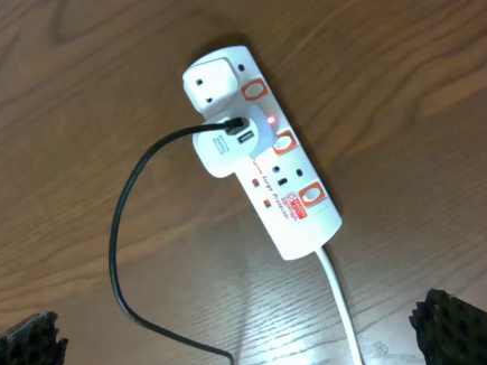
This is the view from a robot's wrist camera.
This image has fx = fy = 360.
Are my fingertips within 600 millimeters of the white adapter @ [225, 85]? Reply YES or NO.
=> YES
